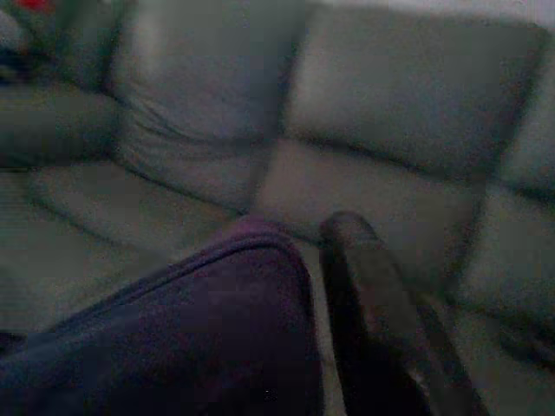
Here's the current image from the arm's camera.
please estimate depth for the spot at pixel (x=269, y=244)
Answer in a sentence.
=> The spot at pixel (x=269, y=244) has a depth from the camera of 8.5 cm.
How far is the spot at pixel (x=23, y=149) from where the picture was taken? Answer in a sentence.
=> The range from the camera to the spot at pixel (x=23, y=149) is 84.7 cm.
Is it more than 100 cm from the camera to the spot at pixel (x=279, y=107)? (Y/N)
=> N
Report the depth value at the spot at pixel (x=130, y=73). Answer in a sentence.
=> From the lens, the spot at pixel (x=130, y=73) is about 94.0 cm away.
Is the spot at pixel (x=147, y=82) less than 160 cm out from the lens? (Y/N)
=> Y
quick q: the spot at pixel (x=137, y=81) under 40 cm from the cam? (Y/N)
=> N
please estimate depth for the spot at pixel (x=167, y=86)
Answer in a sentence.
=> In this image, the depth of the spot at pixel (x=167, y=86) is roughly 87.4 cm.
